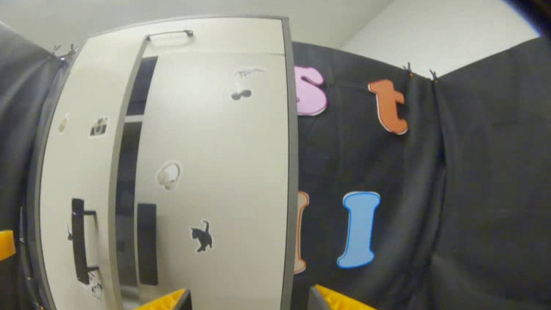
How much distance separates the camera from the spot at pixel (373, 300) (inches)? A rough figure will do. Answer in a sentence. The z-distance from the camera to the spot at pixel (373, 300) is 28 inches.
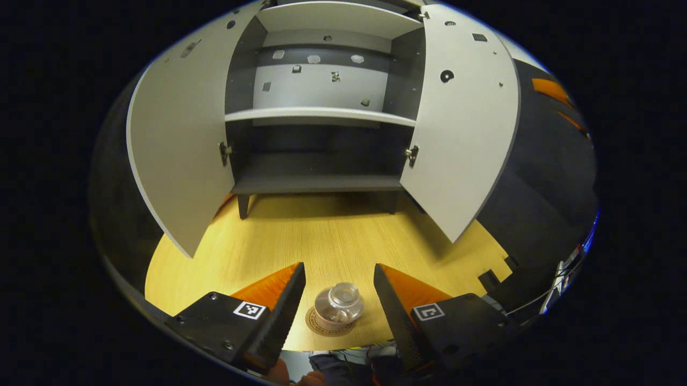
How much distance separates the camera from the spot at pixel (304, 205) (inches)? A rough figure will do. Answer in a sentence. The z-distance from the camera to the spot at pixel (304, 205) is 19 inches.
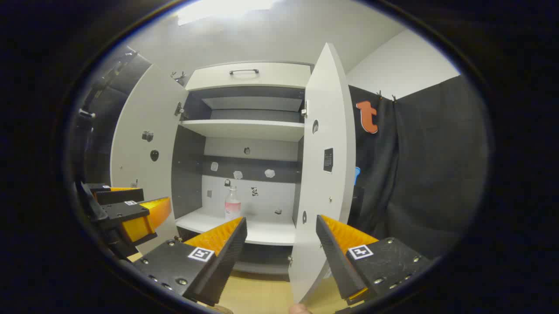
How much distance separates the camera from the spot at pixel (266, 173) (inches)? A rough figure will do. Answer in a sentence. The z-distance from the camera to the spot at pixel (266, 173) is 28 inches.
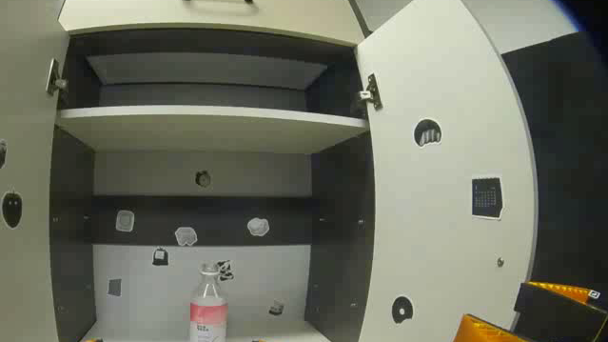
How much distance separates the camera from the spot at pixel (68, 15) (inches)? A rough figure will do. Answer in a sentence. The z-distance from the camera to the spot at pixel (68, 15) is 12 inches.
